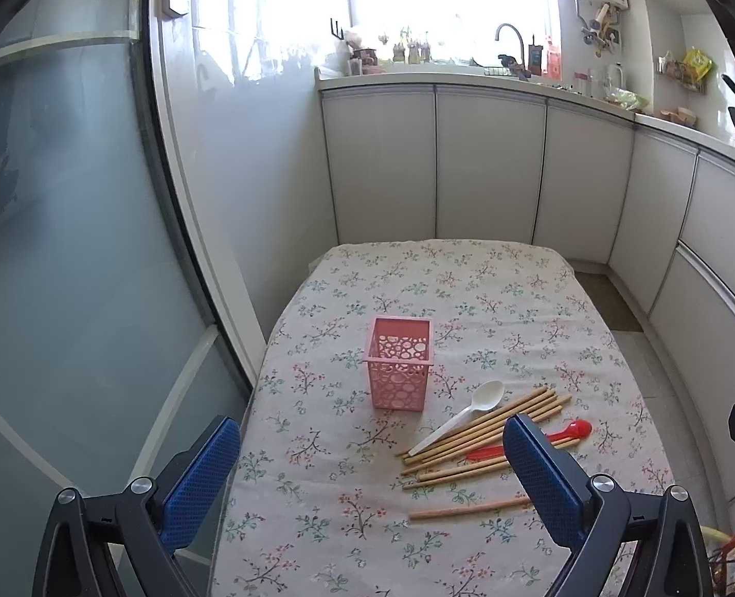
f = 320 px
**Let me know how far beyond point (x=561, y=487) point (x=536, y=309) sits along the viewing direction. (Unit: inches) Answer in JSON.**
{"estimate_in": 19.3}

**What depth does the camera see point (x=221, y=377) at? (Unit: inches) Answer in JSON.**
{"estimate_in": 14.9}

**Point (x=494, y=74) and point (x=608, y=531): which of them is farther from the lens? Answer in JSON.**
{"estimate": "point (x=494, y=74)"}

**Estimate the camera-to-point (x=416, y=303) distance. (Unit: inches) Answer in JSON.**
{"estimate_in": 23.4}

